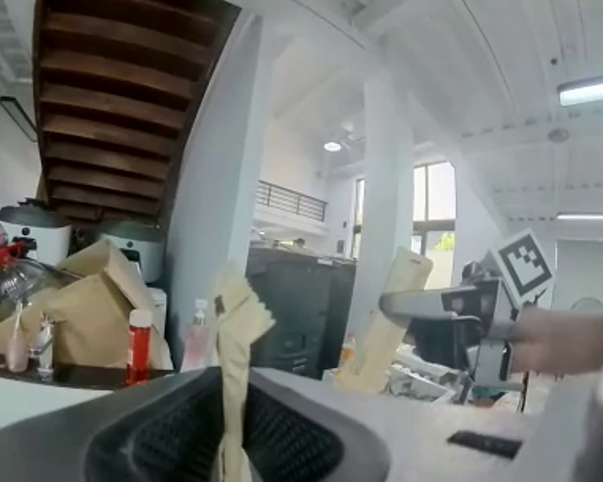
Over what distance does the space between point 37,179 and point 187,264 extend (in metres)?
2.999

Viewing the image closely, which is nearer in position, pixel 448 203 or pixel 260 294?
pixel 260 294

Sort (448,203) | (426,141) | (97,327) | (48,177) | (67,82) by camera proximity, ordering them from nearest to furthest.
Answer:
(97,327) < (67,82) < (48,177) < (426,141) < (448,203)

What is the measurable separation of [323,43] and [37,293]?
7.094 feet

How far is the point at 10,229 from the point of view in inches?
28.61

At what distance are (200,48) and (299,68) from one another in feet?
2.507

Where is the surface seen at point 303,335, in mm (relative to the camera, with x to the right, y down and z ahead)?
(25, 534, 1313)

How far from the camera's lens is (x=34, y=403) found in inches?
10.61

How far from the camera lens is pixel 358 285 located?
151.9cm

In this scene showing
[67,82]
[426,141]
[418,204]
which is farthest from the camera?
[418,204]

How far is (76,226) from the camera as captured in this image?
6.109ft

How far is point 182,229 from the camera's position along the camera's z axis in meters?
1.947

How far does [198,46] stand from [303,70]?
31.77 inches

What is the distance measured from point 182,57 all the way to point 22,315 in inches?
70.03

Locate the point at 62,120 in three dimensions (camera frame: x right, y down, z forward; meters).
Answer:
(-1.854, -1.068, 1.209)

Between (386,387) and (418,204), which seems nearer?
(386,387)

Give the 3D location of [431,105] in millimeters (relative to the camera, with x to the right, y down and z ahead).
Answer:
(1239, -1222, 2048)

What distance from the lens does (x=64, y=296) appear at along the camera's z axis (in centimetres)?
42.0

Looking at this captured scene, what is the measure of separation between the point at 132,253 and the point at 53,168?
1.488 metres

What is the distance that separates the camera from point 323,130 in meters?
2.105

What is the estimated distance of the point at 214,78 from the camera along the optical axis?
1.966 m

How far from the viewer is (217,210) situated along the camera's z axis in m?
1.216

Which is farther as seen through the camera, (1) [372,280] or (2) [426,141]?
(2) [426,141]
